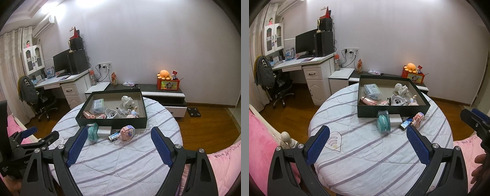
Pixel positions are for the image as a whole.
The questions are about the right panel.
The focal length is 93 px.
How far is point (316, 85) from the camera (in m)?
1.13
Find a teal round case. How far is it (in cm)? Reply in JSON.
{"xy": [383, 123], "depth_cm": 25.7}
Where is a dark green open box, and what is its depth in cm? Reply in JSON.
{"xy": [393, 110], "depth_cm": 30.2}
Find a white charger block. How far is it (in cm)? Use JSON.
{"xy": [395, 120], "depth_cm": 28.8}
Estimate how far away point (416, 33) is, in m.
1.02
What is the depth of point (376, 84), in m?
0.49
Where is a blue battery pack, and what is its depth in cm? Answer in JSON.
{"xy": [405, 124], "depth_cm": 28.2}
